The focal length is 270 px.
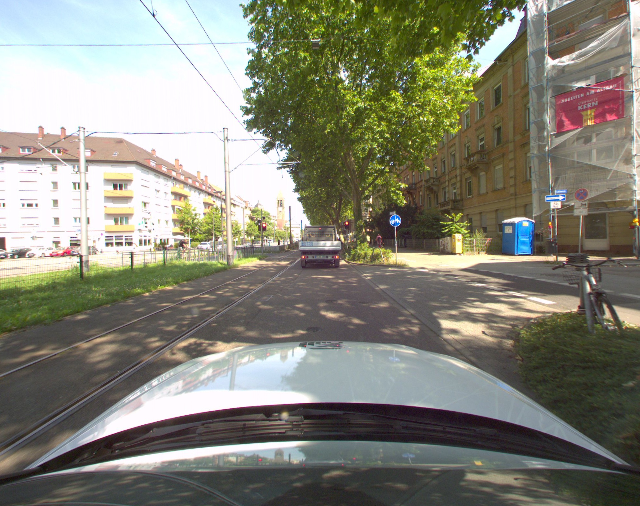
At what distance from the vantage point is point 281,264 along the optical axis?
52.9 feet

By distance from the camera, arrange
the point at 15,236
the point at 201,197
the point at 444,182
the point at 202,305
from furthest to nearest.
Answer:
the point at 201,197 → the point at 15,236 → the point at 444,182 → the point at 202,305

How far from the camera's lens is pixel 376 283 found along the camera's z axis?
9.19m

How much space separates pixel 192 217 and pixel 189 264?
3315 centimetres

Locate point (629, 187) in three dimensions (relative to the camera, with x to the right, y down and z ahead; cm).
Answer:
(1717, -360, 1492)

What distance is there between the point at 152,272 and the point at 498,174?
1037 inches

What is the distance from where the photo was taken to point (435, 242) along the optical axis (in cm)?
2132

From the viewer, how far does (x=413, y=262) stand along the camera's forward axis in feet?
49.6

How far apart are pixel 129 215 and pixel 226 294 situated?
4845cm

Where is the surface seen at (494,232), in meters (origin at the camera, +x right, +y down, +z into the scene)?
(15.20, -1.78, 23.47)

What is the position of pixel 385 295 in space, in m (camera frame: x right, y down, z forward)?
(1.76, 1.11, 7.34)

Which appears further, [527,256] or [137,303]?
[527,256]

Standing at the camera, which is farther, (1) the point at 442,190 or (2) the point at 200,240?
(2) the point at 200,240

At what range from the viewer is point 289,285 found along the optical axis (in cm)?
908

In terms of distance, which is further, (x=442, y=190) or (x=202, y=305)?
(x=442, y=190)

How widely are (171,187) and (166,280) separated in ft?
180

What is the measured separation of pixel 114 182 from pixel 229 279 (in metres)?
47.5

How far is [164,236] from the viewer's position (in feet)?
161

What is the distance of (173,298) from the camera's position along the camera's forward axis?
7226 mm

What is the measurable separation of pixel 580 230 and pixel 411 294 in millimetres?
16612

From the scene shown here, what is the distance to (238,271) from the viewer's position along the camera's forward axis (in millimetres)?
13349

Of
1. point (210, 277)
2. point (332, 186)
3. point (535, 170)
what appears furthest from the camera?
point (332, 186)

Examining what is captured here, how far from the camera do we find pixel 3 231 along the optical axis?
136 feet
